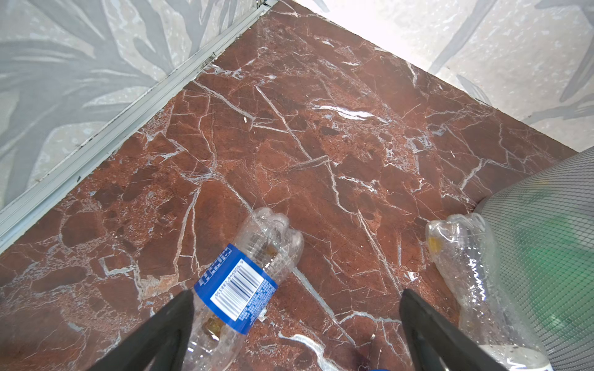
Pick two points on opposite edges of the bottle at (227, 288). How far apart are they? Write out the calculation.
Real span ≈ 5.4 cm
Endpoints: (204, 273), (261, 310)
Apparent span = √((261 − 204)² + (310 − 273)²) = 68 px
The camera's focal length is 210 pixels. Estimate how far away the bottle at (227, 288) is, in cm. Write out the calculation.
Depth = focal length × real span ÷ apparent span = 210 × 5.4 ÷ 68 = 16.7 cm
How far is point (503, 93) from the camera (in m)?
0.396
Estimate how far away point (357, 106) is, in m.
0.335
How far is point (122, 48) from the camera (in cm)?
27.8
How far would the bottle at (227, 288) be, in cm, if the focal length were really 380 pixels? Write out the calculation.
Depth = focal length × real span ÷ apparent span = 380 × 5.4 ÷ 68 = 30.2 cm
